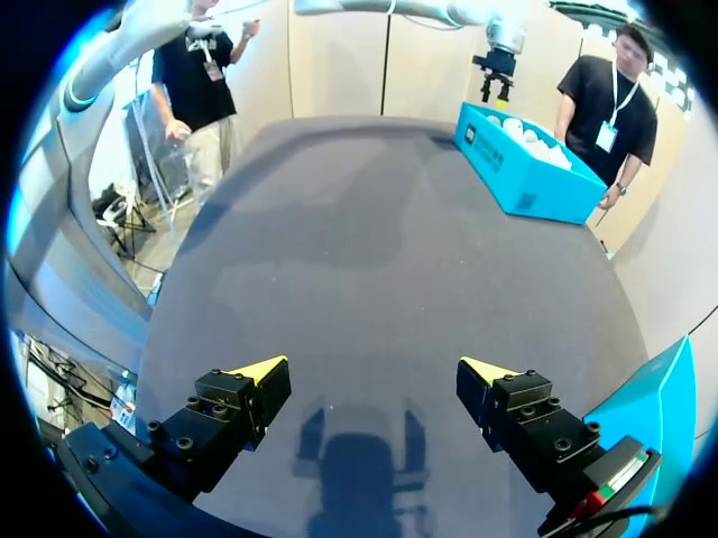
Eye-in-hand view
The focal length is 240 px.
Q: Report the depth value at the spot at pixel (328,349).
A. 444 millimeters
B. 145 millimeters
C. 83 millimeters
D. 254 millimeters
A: D. 254 millimeters
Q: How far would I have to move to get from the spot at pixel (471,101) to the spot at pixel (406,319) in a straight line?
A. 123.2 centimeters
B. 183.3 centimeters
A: B. 183.3 centimeters
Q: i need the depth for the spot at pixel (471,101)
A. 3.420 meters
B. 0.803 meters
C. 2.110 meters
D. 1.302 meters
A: D. 1.302 meters
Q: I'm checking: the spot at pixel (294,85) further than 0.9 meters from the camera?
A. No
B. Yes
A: B. Yes
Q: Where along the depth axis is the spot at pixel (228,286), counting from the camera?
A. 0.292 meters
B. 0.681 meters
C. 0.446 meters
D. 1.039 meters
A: A. 0.292 meters
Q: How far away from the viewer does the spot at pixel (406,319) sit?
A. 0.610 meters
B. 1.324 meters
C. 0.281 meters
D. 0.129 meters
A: C. 0.281 meters
